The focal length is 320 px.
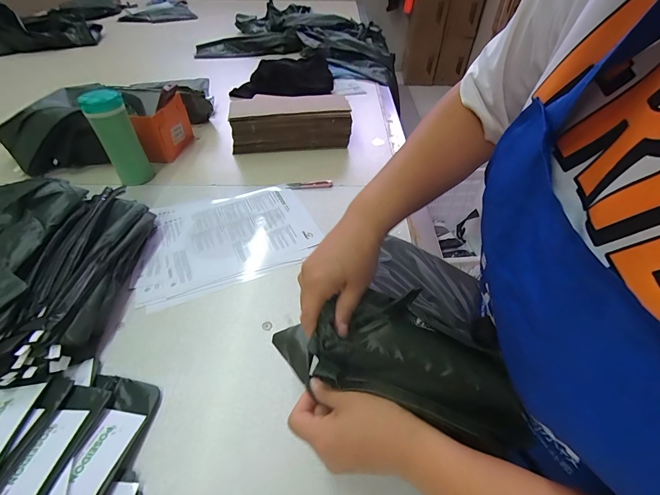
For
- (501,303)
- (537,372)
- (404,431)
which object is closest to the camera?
(537,372)

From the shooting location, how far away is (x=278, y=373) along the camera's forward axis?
42.4cm

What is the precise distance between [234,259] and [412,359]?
1.233 feet

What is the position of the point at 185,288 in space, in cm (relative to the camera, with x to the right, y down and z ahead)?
(-23.5, 6.6, 51.9)

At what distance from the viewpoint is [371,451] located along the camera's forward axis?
252 millimetres

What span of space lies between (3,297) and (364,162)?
731mm

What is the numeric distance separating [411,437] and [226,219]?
0.513 meters

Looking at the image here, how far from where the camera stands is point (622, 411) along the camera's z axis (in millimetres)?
149

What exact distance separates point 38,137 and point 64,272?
0.471 meters

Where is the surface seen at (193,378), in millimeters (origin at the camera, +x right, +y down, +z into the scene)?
(-179, 171, 420)

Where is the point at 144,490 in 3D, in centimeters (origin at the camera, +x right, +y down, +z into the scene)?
(-19.5, 25.5, 33.7)

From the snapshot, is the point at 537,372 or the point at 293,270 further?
the point at 293,270

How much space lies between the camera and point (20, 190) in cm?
56.8

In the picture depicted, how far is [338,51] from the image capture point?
1.422 m

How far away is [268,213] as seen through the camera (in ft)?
2.136

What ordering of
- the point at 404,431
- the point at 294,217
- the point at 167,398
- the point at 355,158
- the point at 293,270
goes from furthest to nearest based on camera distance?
1. the point at 355,158
2. the point at 294,217
3. the point at 293,270
4. the point at 167,398
5. the point at 404,431

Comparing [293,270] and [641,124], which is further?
[293,270]

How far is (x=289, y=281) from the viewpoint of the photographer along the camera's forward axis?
53.4cm

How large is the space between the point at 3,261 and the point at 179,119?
1.596 ft

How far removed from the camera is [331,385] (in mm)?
294

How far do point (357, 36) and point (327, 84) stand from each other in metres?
0.598

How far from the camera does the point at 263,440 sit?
1.225 feet

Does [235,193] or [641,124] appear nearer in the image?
[641,124]
